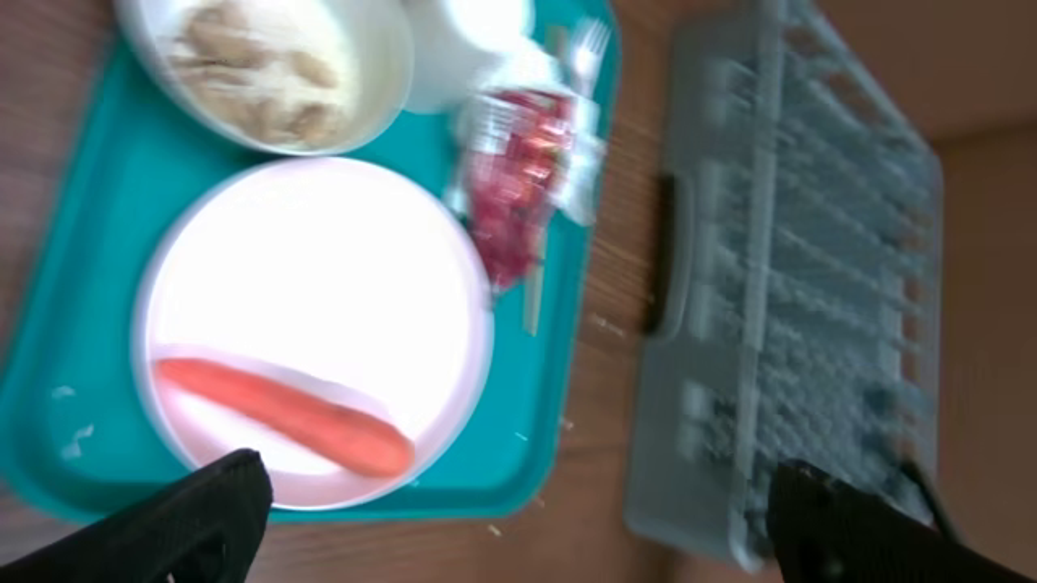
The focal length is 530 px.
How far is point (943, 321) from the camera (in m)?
0.774
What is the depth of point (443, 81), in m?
0.293
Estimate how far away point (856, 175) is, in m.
0.627
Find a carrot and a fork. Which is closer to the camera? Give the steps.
Carrot: pixel (341, 431), depth ≈ 26.5 cm
Fork: pixel (592, 33), depth ≈ 42.4 cm
Depths: 26.5 < 42.4
Closer: carrot
